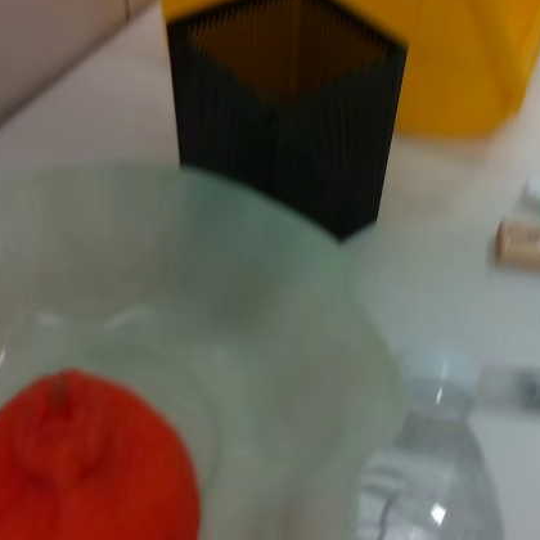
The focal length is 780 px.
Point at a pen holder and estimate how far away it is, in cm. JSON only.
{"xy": [288, 103], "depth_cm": 29.0}
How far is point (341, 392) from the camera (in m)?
0.29
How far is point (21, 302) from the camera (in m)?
0.33
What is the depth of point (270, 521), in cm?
28.7
